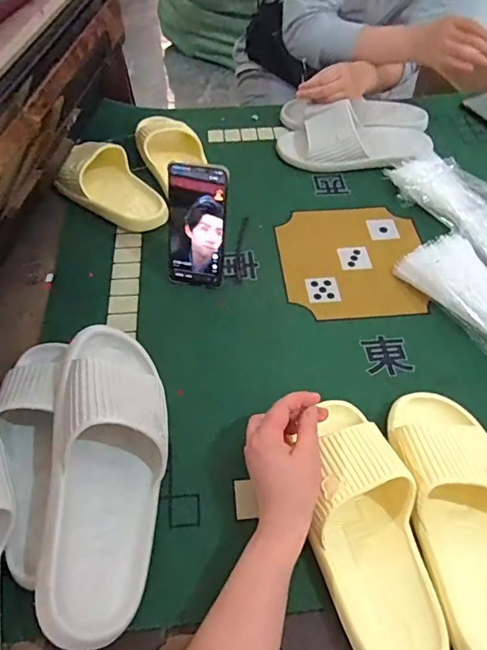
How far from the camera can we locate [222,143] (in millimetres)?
892

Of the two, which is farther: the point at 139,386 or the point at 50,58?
the point at 50,58

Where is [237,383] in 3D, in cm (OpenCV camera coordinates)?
(-0.7, 7.0, 56.4)

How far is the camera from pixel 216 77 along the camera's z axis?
2335 mm

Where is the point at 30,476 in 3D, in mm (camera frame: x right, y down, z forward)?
(-215, 153, 477)

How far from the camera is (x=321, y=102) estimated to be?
2.840 feet

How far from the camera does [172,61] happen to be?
248.1 centimetres

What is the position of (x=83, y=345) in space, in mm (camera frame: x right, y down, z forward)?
(-170, 21, 500)

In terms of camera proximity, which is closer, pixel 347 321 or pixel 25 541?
pixel 25 541

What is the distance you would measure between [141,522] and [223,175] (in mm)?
396

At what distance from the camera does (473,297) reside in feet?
1.999

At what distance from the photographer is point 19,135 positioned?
1.837 feet

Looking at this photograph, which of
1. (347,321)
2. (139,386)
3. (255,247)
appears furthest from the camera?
(255,247)

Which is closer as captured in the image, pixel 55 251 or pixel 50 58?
pixel 50 58

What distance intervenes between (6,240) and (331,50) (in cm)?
76.8

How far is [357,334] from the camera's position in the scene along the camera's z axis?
614mm

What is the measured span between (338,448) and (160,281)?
345 mm

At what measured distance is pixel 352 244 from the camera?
71.9 centimetres

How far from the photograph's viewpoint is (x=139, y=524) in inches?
17.28

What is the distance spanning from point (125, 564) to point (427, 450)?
0.299m

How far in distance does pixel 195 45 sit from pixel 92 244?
6.969ft

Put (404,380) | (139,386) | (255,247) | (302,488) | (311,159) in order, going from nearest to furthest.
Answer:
(302,488), (139,386), (404,380), (255,247), (311,159)

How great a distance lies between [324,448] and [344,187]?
0.491m
